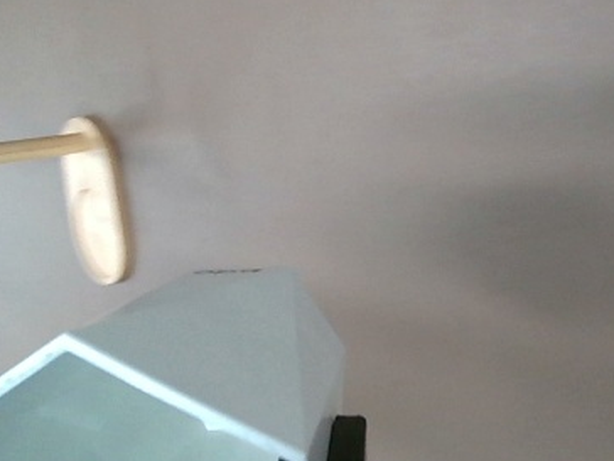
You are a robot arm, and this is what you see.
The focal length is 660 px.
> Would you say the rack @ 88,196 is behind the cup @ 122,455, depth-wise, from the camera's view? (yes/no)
yes
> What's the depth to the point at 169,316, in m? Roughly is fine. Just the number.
0.17
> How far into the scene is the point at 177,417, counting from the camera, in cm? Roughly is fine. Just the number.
19
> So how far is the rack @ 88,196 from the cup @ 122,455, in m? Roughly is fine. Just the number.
0.74
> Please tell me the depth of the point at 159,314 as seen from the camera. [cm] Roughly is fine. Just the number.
17
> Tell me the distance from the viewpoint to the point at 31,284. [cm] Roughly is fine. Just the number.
119
